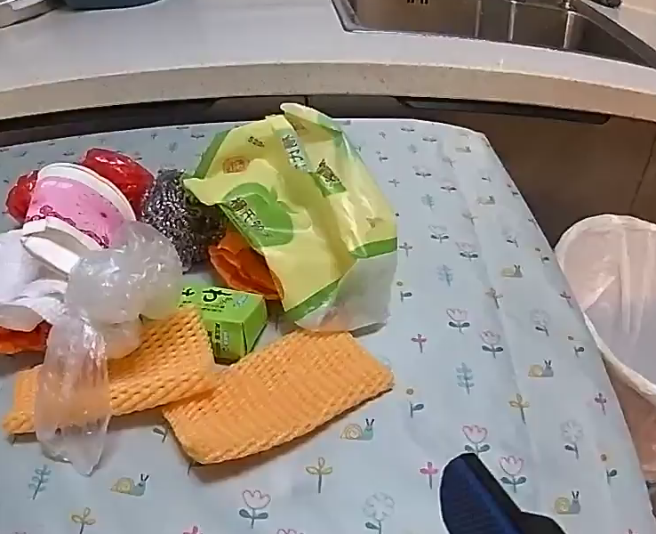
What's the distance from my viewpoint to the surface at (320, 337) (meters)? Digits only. 0.348
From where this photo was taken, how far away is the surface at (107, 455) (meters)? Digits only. 0.288
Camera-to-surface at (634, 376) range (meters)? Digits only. 0.370
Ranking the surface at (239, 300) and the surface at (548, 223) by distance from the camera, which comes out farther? surface at (548, 223)
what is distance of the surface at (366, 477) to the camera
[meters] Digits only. 0.289
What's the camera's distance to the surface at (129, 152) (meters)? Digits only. 0.557
